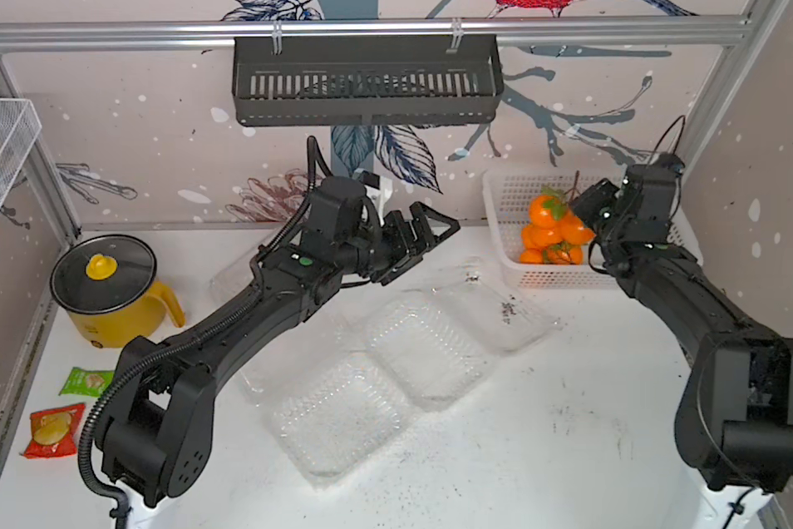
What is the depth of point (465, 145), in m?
1.152
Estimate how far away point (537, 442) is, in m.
0.933
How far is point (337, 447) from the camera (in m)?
0.929
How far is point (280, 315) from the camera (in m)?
0.643
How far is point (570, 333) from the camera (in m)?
1.068
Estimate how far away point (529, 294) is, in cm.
111.0
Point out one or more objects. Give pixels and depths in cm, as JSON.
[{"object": "yellow pot with black lid", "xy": [111, 294], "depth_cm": 105.0}]
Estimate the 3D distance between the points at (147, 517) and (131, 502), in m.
0.020
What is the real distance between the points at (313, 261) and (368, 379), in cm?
35.4
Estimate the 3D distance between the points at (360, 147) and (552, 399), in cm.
56.5
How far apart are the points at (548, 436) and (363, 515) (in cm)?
31.5
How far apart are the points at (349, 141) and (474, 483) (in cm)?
63.8
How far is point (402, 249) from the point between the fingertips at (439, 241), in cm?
10.8
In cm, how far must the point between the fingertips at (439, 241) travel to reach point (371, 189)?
12.4
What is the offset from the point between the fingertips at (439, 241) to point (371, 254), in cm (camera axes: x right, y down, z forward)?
-10.3, 2.2, -8.8
